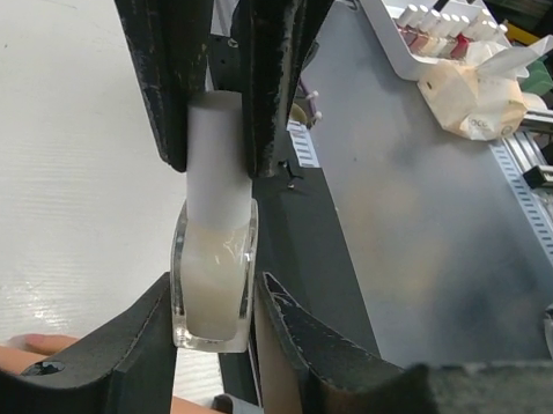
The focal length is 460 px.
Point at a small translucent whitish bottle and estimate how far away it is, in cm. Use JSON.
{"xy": [212, 270], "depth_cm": 11.4}
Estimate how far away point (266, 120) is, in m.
0.093
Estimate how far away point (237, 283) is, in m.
0.115
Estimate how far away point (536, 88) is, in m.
2.187
